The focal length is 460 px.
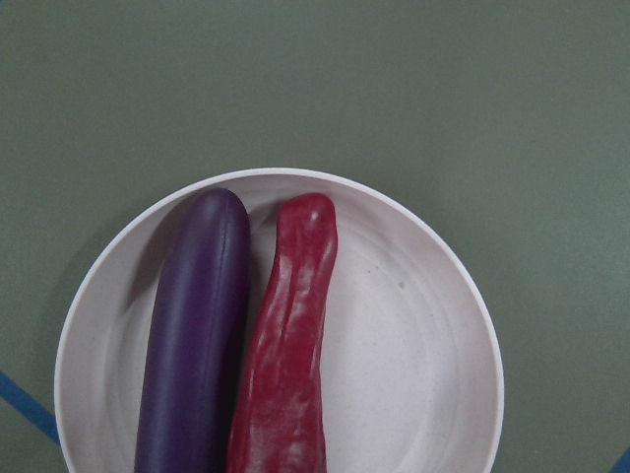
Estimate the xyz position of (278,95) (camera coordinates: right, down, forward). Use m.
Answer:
(-0.019, -0.073, 0.234)

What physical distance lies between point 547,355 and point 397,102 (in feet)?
0.48

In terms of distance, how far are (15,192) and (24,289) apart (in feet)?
0.17

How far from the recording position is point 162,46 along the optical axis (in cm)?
23.6

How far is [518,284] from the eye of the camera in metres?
0.23

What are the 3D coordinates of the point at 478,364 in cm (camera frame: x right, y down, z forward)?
(7.4, 5.7, 20.7)

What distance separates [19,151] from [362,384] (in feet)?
0.70

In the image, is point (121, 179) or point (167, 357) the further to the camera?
point (121, 179)

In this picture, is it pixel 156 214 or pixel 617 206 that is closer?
pixel 156 214

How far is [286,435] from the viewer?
7.04 inches

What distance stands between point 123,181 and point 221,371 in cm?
11.2

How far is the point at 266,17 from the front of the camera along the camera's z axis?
23.5 cm

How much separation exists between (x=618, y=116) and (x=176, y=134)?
224 mm

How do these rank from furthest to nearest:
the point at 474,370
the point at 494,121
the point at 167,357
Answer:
1. the point at 494,121
2. the point at 474,370
3. the point at 167,357

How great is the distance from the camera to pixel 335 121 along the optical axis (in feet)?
0.76

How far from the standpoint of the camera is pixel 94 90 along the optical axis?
23.7 centimetres

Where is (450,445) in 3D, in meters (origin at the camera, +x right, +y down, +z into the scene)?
(0.064, 0.098, 0.216)

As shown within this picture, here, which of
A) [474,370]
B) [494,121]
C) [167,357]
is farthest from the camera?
[494,121]

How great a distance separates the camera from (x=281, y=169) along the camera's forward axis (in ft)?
0.66

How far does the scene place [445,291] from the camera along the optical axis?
8.34 inches

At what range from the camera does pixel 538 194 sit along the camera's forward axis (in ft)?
0.75

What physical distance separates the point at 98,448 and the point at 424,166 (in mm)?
207

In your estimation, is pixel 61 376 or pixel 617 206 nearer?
pixel 61 376
